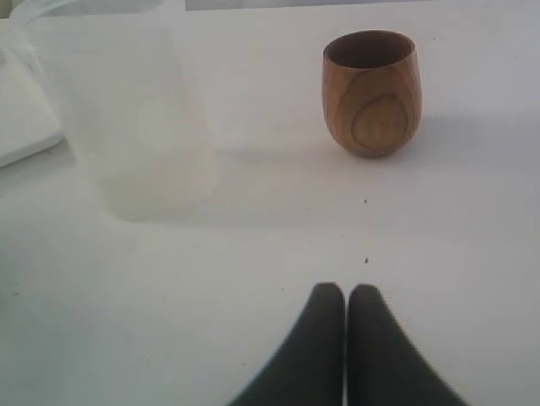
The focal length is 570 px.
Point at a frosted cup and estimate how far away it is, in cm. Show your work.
Location: (101, 41)
Opposite edges: (57, 113), (195, 80)
Apparent size = √((195 - 57)² + (113 - 80)²) = 142 px
Actual size ≈ 8.9 cm
Distance from the camera = focal length × actual size / apparent size = 570 × 8.9 / 142 = 35.7 cm
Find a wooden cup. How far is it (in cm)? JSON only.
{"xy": [371, 92], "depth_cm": 41.9}
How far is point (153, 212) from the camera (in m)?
0.431
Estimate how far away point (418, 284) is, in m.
0.356
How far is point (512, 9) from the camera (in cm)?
71.7
